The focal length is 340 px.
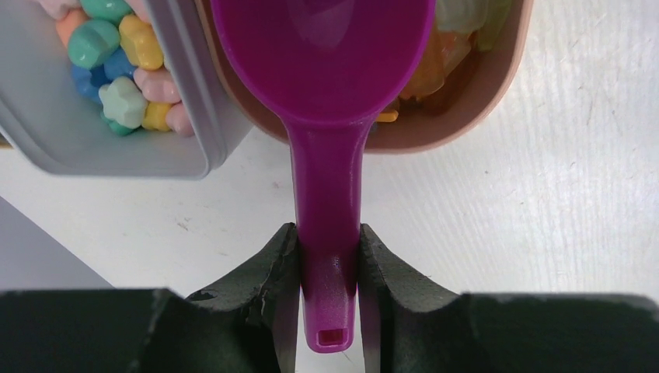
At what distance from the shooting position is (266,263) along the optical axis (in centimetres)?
9.6

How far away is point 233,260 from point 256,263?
191mm

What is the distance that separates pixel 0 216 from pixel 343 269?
0.362m

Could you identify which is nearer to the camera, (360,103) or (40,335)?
(40,335)

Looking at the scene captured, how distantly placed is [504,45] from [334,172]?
6.6 cm

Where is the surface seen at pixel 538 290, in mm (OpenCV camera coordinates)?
(134, 65, 219)

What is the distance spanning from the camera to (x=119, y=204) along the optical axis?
0.860 ft

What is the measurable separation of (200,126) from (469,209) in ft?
0.483

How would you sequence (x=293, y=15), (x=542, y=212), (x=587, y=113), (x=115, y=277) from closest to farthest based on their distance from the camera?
(x=293, y=15)
(x=587, y=113)
(x=542, y=212)
(x=115, y=277)

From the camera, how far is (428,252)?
0.219 meters

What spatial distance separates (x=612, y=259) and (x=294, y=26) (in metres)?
0.213

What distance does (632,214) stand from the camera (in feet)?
0.560

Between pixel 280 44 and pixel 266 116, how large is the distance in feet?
0.132

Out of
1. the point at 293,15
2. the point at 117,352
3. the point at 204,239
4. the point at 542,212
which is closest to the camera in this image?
the point at 117,352

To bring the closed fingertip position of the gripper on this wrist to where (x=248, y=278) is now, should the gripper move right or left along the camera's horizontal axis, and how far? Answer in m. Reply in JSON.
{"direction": "left", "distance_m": 0.020}

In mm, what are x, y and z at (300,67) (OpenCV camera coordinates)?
(-10, -37, 100)

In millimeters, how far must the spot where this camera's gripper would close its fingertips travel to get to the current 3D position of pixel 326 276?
29

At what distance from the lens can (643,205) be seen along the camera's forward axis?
166 millimetres

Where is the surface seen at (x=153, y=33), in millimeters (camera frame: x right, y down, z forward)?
(-83, -72, 153)

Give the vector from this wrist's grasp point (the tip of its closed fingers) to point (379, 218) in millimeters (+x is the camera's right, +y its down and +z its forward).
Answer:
(30, -1, 61)

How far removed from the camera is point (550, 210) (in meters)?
0.180

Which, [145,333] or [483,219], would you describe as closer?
[145,333]

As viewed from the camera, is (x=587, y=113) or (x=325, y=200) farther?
(x=587, y=113)

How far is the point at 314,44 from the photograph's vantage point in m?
0.100

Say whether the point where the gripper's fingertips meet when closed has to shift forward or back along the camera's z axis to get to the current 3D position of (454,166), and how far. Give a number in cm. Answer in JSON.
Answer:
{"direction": "forward", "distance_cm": 2.7}

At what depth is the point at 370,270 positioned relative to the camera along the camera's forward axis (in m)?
0.092

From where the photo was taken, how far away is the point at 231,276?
0.291 feet
